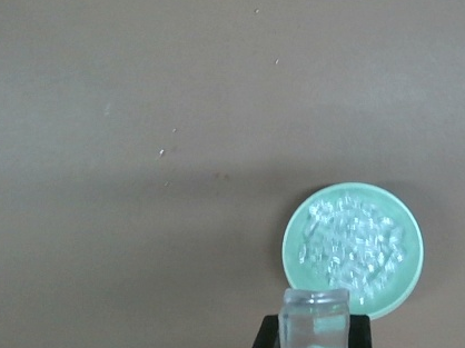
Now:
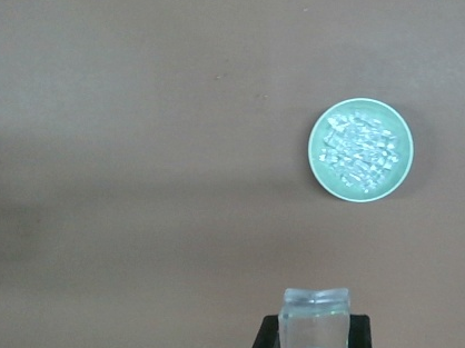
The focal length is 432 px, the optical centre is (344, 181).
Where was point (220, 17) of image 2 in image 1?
[165, 75]
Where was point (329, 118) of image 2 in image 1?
[311, 206]
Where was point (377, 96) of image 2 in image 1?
[374, 174]
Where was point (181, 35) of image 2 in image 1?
[115, 99]
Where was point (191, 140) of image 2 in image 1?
[131, 235]
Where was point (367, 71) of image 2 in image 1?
[360, 141]
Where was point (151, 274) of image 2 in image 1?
out of view
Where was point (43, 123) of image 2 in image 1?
out of view
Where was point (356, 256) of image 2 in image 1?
out of view
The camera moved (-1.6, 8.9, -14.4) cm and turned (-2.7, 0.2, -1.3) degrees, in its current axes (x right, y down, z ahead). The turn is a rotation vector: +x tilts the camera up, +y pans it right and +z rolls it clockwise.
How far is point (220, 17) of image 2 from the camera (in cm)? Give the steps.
Match in image 1: (165, 75)
Lens distortion: small
With the camera's turn undone = (165, 75) rotated by (2.7, -0.2, 1.3) degrees = (164, 49)
Shift in x = 164 - 220 = -56 px
Pixels from centre = 164 - 344 = -180 px
Depth = (focal length * move right - pixels from centre * move ahead) / shift = (432 * (-1.6) - (-180) * (-14.4)) / (-56) = (-691.2 - 2592) / (-56) = -3283.2 / (-56) = 58.6 cm
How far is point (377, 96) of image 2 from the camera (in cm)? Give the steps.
Match in image 1: (374, 174)
Lens distortion: small
With the camera's turn undone = (374, 174) rotated by (2.7, -0.2, 1.3) degrees = (373, 154)
Shift in y = 154 - 96 = 58 px
Pixels from centre = 154 - 181 = -27 px
Depth = (focal length * move down - pixels from centre * move ahead) / shift = (432 * 8.9 - (-27) * (-14.4)) / 58 = (3844.8 - 388.8) / 58 = 3456 / 58 = 59.6 cm
